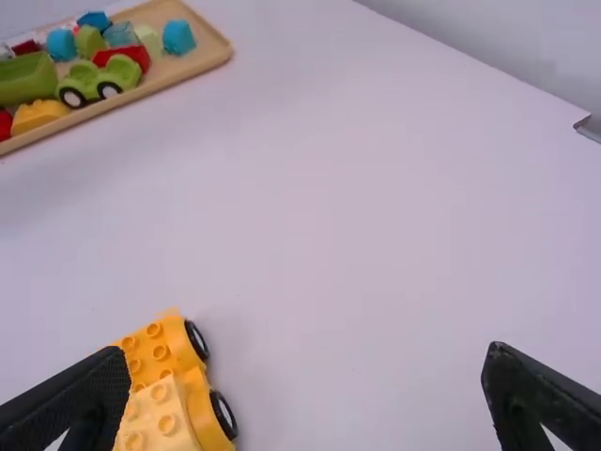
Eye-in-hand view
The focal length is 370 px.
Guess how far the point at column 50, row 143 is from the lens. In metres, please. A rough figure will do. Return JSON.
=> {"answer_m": 0.41}
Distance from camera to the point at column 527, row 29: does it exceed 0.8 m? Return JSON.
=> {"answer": false}
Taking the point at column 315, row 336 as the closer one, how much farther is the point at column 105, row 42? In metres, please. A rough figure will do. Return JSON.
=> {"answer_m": 0.29}
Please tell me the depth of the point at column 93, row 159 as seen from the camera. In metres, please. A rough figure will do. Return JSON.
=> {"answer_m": 0.38}
